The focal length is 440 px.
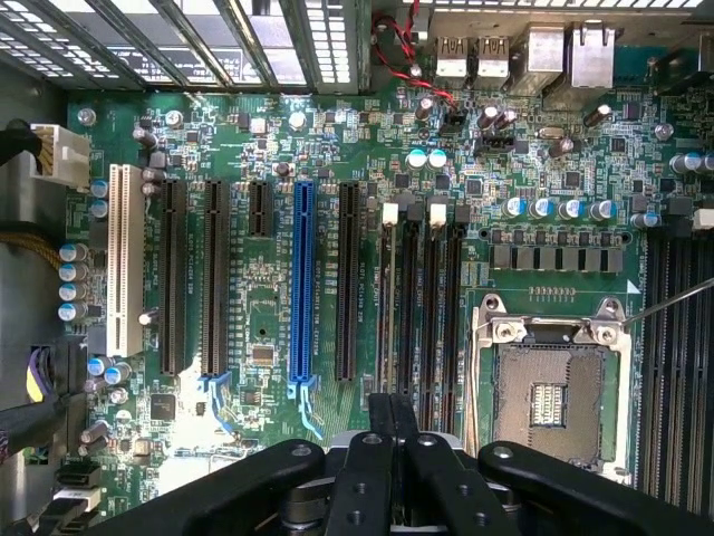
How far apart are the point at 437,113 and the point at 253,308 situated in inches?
4.94

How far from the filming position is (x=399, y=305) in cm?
20.5

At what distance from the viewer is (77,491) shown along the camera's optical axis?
8.08 inches

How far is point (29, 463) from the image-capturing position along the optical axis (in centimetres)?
18.5

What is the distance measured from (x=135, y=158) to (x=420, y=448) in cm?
18.4

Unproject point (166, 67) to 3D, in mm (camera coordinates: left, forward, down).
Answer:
(80, 183, -86)

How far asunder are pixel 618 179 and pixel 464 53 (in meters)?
0.093

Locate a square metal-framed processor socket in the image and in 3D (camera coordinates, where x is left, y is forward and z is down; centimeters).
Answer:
[549,385], at (-9.0, 20.4, 5.3)

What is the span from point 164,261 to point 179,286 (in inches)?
0.51

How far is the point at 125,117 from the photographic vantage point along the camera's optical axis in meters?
0.206

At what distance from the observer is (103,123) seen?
207 mm

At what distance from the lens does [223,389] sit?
20.9cm

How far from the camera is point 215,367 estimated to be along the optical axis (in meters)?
0.202

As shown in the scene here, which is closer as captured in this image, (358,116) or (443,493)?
(443,493)

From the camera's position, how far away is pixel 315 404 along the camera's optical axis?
8.20 inches

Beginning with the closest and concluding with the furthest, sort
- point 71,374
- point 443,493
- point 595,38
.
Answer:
point 443,493 → point 595,38 → point 71,374

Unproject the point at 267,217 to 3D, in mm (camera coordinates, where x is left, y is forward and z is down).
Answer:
(41, 203, -26)

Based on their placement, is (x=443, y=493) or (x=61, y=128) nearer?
(x=443, y=493)
